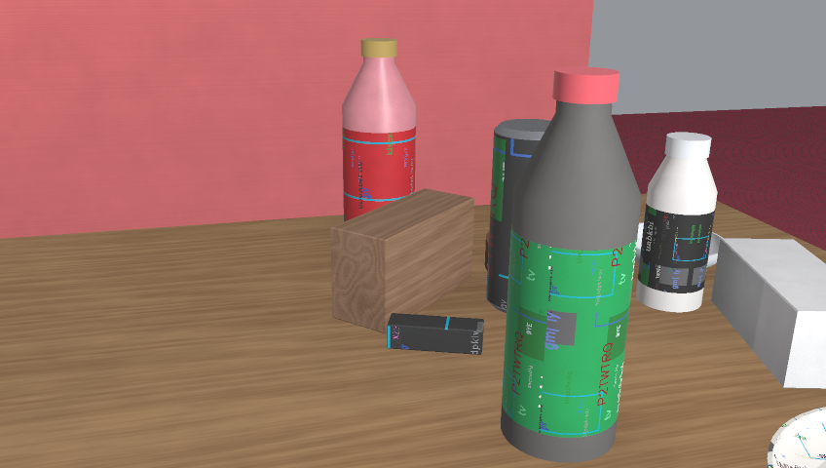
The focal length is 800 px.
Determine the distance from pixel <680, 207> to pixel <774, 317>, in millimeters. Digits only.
102
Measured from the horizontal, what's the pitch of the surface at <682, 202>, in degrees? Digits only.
89
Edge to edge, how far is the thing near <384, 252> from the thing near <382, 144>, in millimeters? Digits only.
40
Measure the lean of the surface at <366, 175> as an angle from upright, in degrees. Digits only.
0
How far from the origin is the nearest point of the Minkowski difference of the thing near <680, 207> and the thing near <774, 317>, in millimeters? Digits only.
7
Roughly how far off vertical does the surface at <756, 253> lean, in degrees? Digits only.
90
